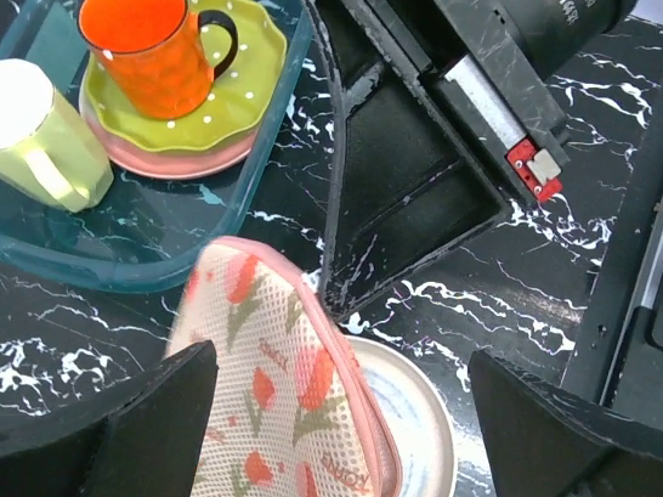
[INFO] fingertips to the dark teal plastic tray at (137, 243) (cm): 35.3
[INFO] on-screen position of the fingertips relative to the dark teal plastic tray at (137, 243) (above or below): below
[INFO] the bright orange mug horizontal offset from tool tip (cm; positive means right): -16.2
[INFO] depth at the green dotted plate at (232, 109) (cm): 45.1
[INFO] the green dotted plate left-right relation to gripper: left
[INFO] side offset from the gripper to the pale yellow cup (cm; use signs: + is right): -23.6
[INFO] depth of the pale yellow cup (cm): 33.6
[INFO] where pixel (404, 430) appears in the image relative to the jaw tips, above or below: below
